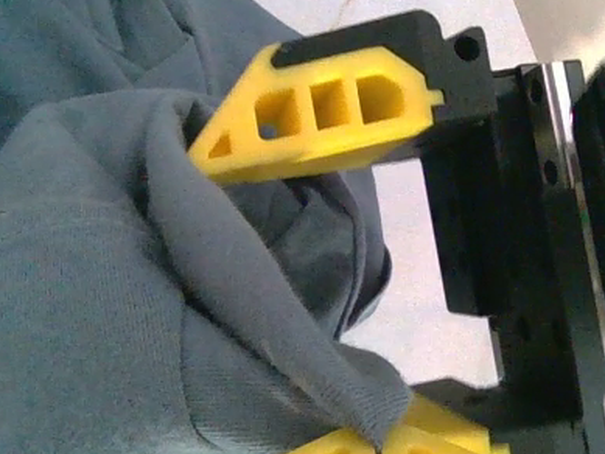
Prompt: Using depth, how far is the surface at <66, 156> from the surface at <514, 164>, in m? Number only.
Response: 0.11

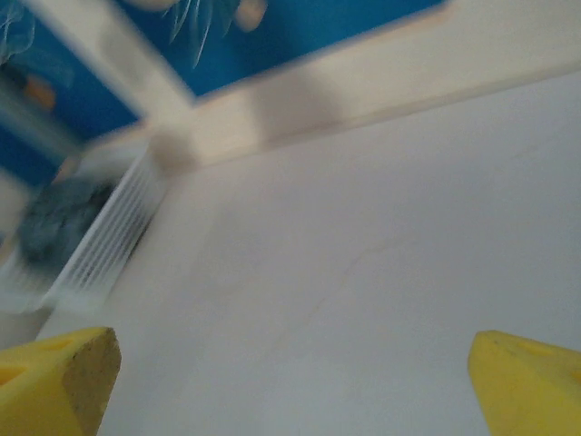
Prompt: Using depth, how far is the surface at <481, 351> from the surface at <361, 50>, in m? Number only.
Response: 0.45

